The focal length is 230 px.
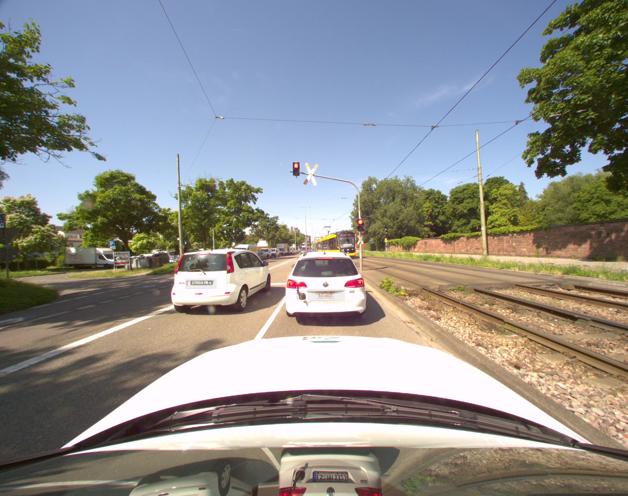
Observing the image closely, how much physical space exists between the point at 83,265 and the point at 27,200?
10.2 meters

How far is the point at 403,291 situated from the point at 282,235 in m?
59.2

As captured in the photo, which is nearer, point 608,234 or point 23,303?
point 23,303

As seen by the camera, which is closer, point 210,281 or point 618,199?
point 210,281

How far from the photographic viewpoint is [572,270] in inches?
331

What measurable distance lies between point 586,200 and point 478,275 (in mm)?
65295

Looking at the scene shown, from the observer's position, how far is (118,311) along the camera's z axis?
6.29m

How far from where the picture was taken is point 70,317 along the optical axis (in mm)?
5908

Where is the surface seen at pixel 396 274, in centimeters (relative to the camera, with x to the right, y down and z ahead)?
(366, 131, 1107)

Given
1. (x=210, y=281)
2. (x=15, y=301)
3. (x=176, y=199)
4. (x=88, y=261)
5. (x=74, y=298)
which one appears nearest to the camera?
(x=210, y=281)

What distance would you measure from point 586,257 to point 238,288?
18.2 meters

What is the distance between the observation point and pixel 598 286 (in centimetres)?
715

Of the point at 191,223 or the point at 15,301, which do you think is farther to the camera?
the point at 191,223

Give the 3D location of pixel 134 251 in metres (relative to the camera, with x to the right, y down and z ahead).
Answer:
(-37.64, 1.01, 48.01)

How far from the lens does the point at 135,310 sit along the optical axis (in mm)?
6250

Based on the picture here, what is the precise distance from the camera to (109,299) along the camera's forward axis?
28.2 feet

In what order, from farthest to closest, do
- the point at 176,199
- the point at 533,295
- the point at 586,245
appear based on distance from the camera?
1. the point at 176,199
2. the point at 586,245
3. the point at 533,295

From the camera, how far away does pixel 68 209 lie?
2038 cm

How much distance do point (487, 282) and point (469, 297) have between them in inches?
71.9

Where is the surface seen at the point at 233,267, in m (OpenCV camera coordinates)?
(-2.04, 0.50, 5.62)

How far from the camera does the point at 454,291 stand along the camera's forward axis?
7.54 meters

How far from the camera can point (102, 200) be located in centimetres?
1971

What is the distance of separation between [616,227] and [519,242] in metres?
5.85
